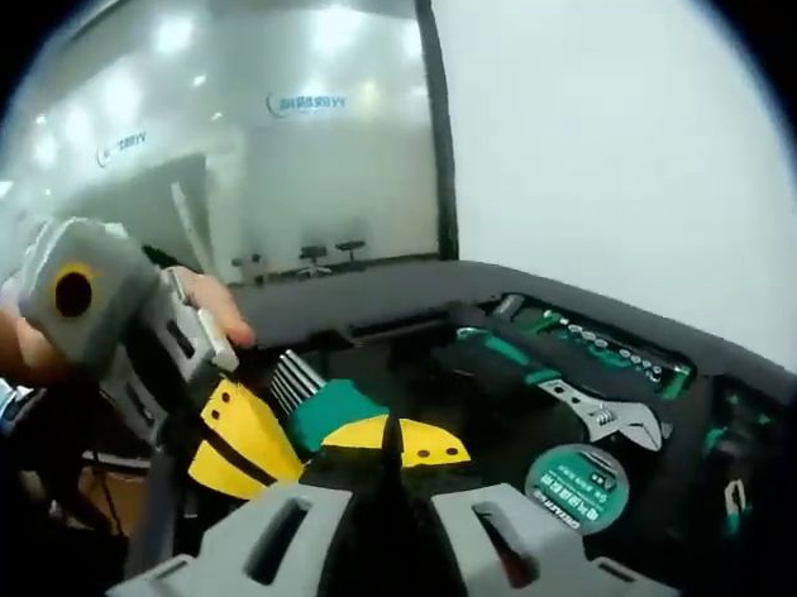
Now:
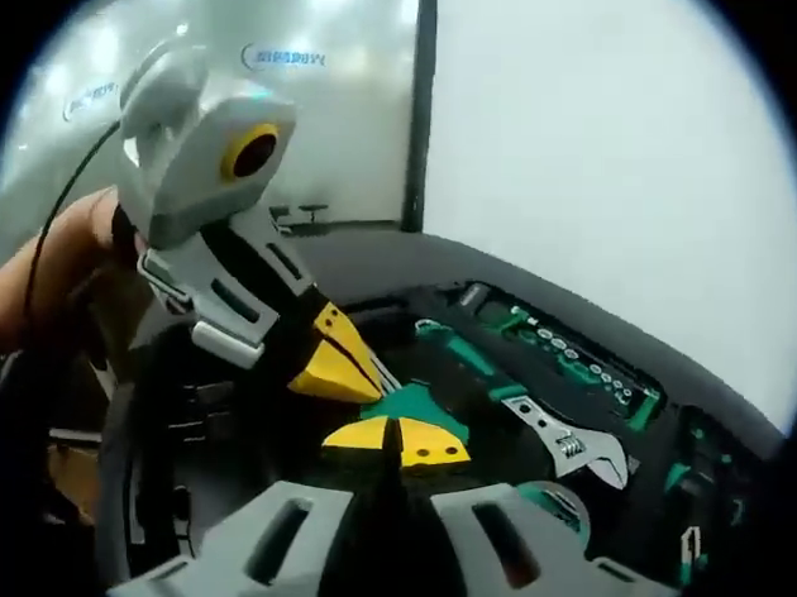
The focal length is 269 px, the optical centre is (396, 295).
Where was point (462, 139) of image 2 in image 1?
[484, 164]
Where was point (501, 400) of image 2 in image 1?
[537, 383]
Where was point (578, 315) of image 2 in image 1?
[610, 314]
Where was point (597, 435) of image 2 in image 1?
[628, 406]
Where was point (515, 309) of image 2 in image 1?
[548, 313]
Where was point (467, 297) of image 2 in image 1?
[503, 307]
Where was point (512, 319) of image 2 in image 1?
[546, 321]
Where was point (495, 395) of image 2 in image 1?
[531, 380]
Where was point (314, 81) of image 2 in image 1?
[338, 124]
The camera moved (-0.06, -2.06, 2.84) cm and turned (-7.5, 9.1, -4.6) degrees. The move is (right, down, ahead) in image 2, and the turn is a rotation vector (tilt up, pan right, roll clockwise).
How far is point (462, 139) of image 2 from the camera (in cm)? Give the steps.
Same point in image 1: (484, 164)
Lens distortion: too large to triangulate
Depth ≈ 63.2 cm
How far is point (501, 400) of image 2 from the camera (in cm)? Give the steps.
Same point in image 1: (537, 383)
Lens distortion: too large to triangulate
Depth ≈ 14.9 cm
